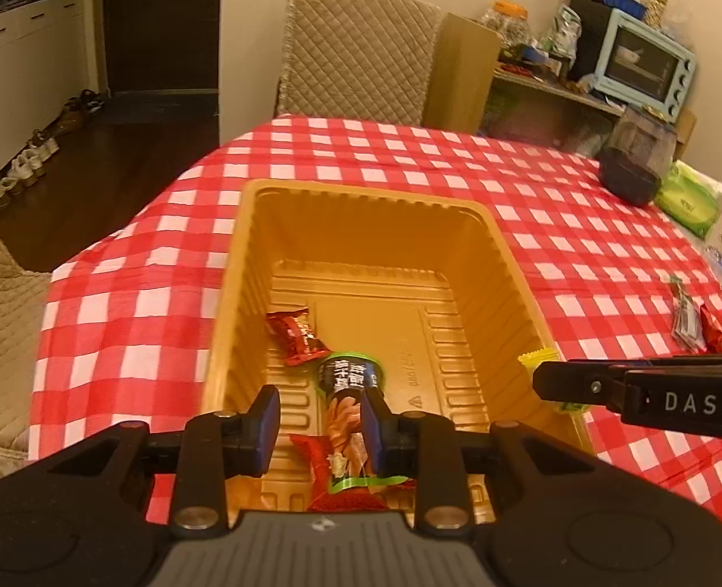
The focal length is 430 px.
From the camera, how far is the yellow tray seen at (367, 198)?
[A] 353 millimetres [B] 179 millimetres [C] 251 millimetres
[A] 353 millimetres

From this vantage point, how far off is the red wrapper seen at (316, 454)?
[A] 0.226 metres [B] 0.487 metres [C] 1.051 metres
[A] 0.226 metres

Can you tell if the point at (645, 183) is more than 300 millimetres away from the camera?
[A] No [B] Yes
[B] Yes

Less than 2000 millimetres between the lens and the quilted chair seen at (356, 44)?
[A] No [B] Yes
[B] Yes

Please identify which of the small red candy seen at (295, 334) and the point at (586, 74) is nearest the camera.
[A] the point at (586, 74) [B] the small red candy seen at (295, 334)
[B] the small red candy seen at (295, 334)

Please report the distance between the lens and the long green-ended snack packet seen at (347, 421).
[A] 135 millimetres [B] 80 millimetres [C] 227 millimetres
[C] 227 millimetres

